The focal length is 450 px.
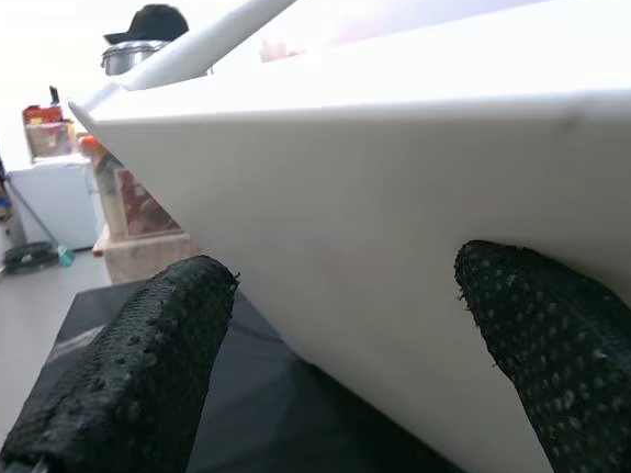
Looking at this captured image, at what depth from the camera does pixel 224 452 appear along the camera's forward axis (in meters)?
0.40

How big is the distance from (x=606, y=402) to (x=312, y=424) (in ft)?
1.30

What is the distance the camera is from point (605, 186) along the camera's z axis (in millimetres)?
64

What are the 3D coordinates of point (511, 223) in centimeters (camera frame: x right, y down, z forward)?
(3.7, -0.3, 8.4)

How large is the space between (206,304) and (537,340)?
0.06 metres

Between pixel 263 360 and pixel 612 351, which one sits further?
pixel 263 360

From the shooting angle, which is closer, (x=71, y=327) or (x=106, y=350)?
(x=106, y=350)

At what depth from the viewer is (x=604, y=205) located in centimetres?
6.6

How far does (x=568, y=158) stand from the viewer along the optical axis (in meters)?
0.06

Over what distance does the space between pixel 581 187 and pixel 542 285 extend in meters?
0.02

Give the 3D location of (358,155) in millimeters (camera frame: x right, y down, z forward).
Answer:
(9, -17, 95)

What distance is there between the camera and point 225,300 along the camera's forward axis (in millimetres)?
99

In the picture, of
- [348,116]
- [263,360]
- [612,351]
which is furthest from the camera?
[263,360]

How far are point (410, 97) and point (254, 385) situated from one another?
1.499 ft

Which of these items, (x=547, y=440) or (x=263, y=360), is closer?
(x=547, y=440)

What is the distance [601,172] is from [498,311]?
3.2 cm

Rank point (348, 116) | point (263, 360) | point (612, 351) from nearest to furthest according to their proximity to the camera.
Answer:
point (612, 351) < point (348, 116) < point (263, 360)

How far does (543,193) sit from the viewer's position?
0.07m

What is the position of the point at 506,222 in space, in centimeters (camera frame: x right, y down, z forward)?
(3.7, -0.3, 8.5)

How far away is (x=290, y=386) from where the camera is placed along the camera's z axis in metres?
0.48

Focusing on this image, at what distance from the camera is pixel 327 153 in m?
0.10

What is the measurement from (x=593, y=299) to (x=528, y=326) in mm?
11

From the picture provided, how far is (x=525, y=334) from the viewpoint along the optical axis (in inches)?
2.98
